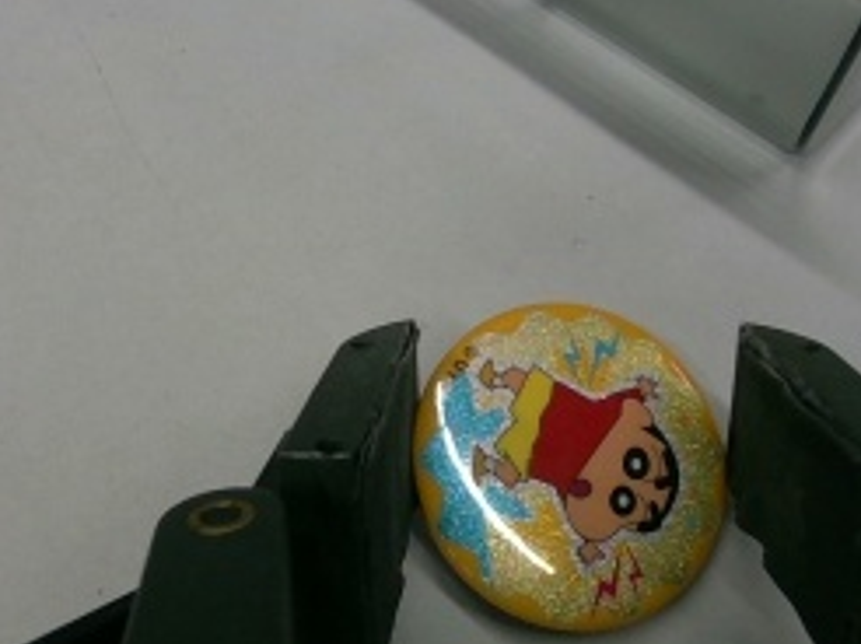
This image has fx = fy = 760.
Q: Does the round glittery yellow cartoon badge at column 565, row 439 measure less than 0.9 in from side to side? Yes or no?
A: no
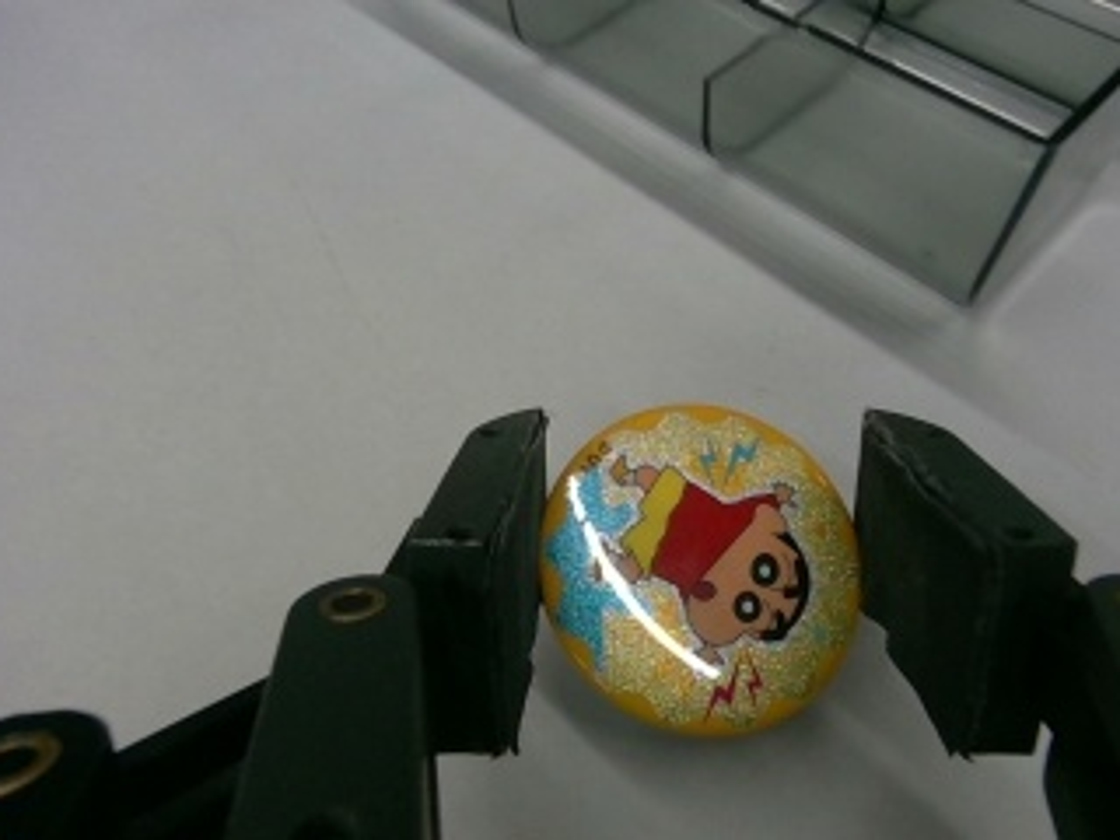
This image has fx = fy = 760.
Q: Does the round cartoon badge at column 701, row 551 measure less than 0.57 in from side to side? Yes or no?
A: no
